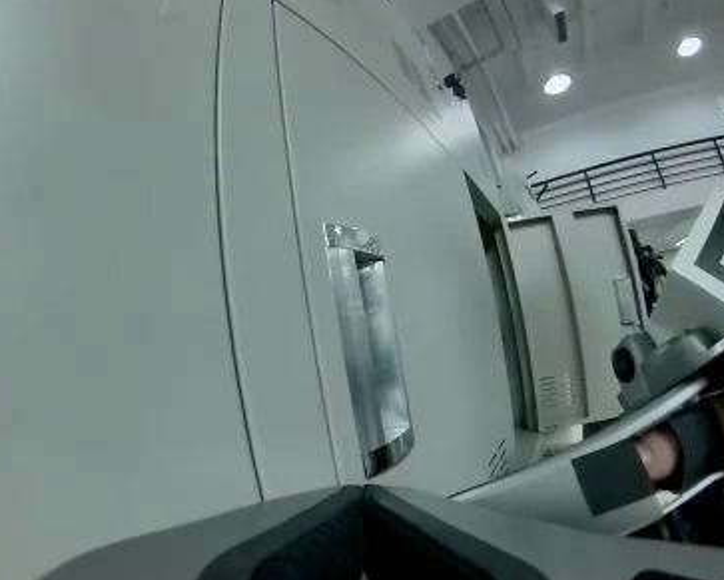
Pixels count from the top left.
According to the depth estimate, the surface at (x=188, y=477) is 0.059m from the camera.
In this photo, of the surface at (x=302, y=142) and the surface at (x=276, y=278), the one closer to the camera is the surface at (x=276, y=278).
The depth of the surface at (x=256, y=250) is 0.096m.
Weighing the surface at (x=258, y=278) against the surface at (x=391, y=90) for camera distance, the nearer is the surface at (x=258, y=278).
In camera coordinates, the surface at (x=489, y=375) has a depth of 0.261m.
